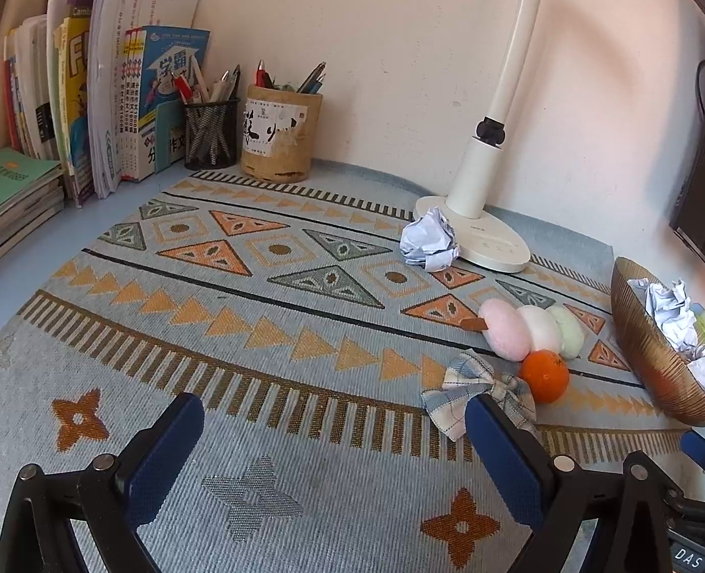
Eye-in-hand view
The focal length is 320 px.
### Which sits further from the lens, the point at (105, 272) or the point at (79, 329)?
the point at (105, 272)

### Need the camera-distance difference: the point at (152, 336) minus the point at (429, 465).
~2.2 cm

### Compared with the point at (229, 435), is the point at (431, 95) closer to the camera? Answer yes or no.
no

### Find the real distance, not the image one, between the point at (105, 272) and the point at (429, 465).
~26.0 cm

### the camera and the point at (550, 385) more than 30 cm apart? Answer yes or no.
no

### How much distance lies between the point at (550, 385) and the point at (431, 95), point to point?
~37.8 cm

